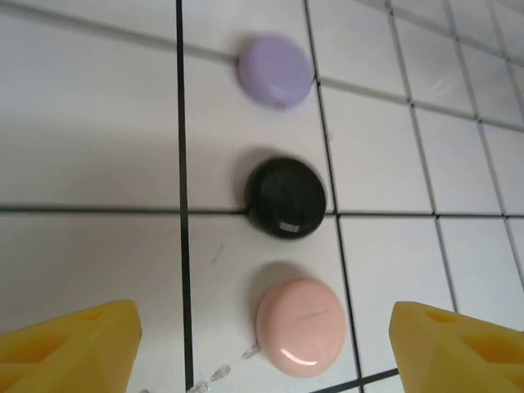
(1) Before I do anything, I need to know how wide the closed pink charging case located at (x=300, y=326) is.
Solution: approx. 4.9cm
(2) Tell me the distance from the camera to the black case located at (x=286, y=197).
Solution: approx. 17.7cm
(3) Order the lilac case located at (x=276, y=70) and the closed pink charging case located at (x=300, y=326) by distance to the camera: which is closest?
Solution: the closed pink charging case
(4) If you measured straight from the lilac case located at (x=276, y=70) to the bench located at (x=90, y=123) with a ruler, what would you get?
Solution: approx. 10.8cm
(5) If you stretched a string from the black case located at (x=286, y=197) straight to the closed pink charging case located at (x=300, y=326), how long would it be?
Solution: approx. 6.6cm
